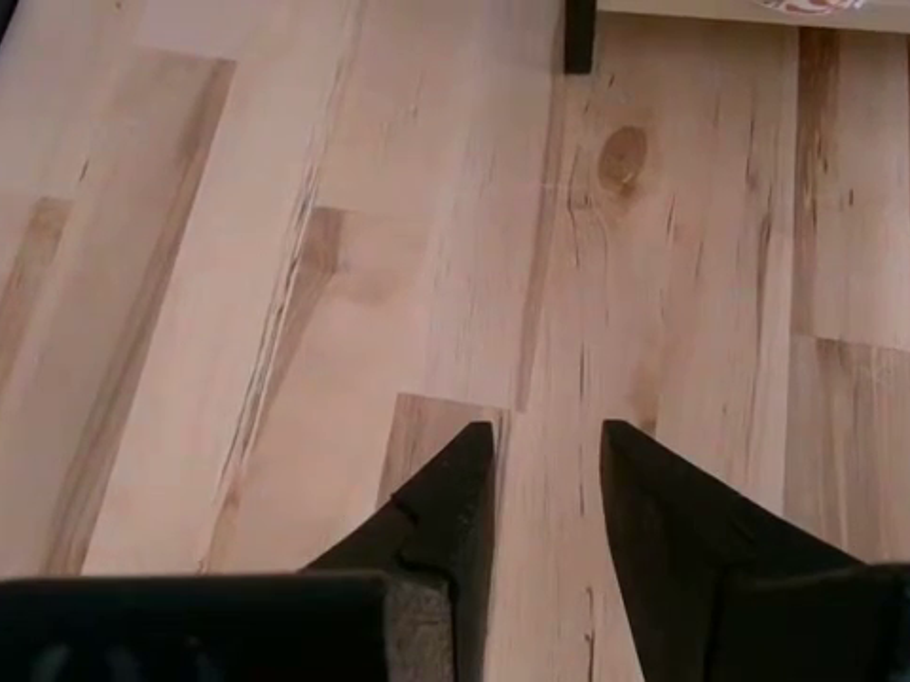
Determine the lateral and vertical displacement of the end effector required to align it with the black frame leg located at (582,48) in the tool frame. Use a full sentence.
Lining the jaws up with the black frame leg located at (582,48) requires a translation of 2.4 centimeters right and 8.0 centimeters up.
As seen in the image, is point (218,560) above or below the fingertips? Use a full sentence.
Point (218,560) appears below the fingertips in the image.
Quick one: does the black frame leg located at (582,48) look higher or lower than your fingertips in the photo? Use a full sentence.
The black frame leg located at (582,48) is higher in the photo.
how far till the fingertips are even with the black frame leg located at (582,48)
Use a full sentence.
The along-axis distance from the fingertips to the black frame leg located at (582,48) works out to 16.9 centimeters.
